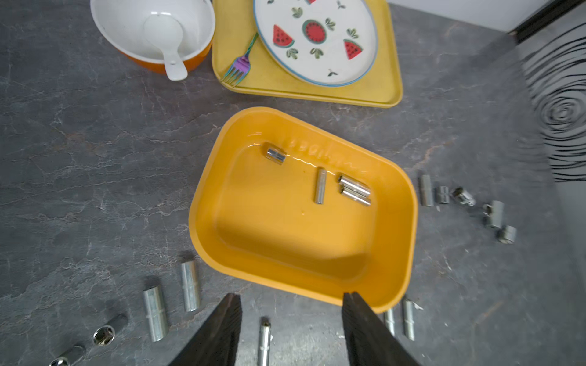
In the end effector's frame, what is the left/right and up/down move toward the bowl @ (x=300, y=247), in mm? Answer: The sideways and vertical offset from the gripper's axis to the bowl @ (x=300, y=247) is 12 mm to the right and 101 mm down.
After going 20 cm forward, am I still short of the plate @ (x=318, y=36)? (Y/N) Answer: Y
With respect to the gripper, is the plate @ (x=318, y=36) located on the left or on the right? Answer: right
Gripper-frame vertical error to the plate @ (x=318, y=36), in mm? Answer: Go 140 mm up.
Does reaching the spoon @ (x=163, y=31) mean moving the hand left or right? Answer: Left for the spoon @ (x=163, y=31).
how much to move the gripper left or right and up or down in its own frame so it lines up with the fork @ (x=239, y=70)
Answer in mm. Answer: Move the gripper 72 mm to the left and 93 mm up.
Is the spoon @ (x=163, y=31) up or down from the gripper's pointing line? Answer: Move the gripper up.
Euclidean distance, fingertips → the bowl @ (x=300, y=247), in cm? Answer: Approximately 17.6 cm.
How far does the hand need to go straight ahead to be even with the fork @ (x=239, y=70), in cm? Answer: 26.0 cm in the pointing direction.
